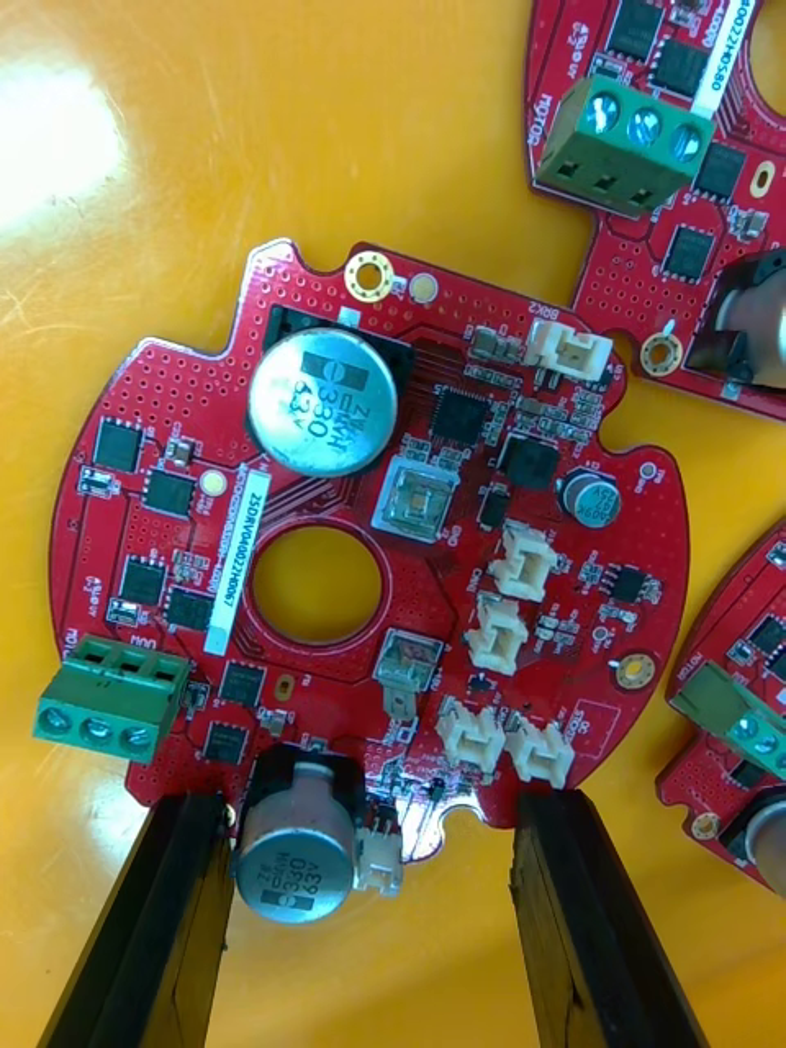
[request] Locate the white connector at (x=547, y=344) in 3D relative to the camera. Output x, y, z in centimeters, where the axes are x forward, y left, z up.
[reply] (7.8, -2.1, 2.0)
